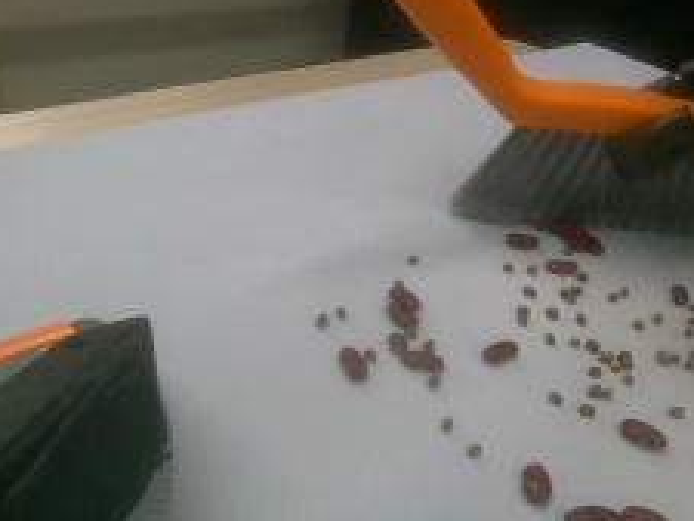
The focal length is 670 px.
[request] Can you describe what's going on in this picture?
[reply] Dark red beans and small greenish beans lie on a white surface. A tool with an orange handle and grey bristles reaches in from the upper right, and a dark object with an orange part shows at the lower left. The picture is slightly blurry.
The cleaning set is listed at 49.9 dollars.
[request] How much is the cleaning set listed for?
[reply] It is listed at 49.9 dollars.
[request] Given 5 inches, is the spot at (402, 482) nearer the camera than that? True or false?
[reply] False.
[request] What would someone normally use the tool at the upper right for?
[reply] It is normally used for sweeping up loose bits and debris.
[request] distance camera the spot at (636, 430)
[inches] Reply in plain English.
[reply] The depth is 8.8 inches.
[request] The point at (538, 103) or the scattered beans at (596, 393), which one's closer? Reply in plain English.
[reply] Looks like the scattered beans.
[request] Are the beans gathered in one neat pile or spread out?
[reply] They are spread out loosely across the white surface.
